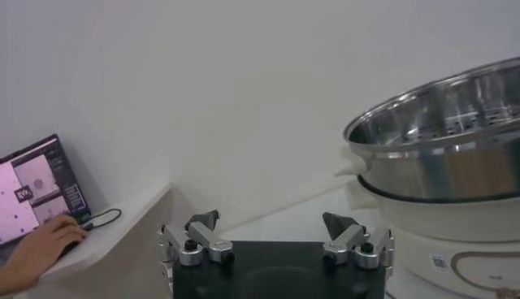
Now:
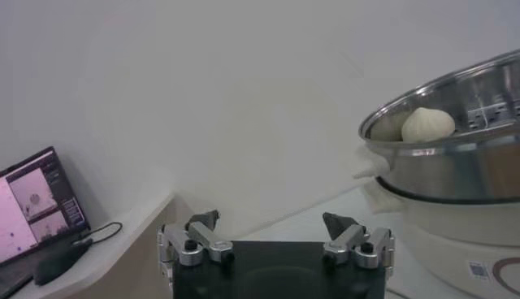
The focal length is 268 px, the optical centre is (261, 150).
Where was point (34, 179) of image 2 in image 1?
[38, 165]
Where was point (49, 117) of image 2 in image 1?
[54, 106]
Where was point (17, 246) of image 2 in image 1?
[20, 228]
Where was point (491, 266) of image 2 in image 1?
[449, 259]
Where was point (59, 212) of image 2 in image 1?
[61, 197]
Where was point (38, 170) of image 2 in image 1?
[42, 156]
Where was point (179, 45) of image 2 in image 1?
[181, 42]
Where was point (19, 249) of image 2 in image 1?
[23, 231]
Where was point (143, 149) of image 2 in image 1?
[143, 140]
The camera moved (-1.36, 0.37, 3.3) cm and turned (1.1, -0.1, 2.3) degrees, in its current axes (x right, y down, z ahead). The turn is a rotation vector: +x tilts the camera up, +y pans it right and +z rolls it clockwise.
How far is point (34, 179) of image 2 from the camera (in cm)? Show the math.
Match in image 1: (38, 165)
Lens distortion: small
Without the rotation = (38, 165) rotated by (-1.1, 0.1, -2.3) degrees = (39, 179)
Disparity in x = 39 − 34 = 5 px, too small to triangulate
Estimated depth ≈ 71.6 cm
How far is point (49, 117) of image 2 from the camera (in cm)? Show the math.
Match in image 1: (54, 106)
Lens distortion: small
Without the rotation = (54, 106) rotated by (-1.1, 0.1, -2.3) degrees = (54, 120)
Disparity in x = 54 − 49 = 5 px, too small to triangulate
Estimated depth ≈ 73.0 cm
